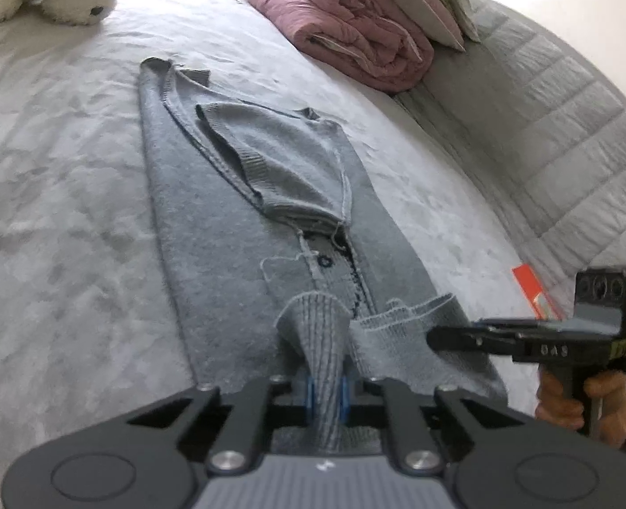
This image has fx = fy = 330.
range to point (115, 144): 0.188 m
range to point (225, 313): 0.153 m
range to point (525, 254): 0.758 m
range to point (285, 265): 0.203 m
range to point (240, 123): 0.281 m
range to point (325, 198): 0.265 m
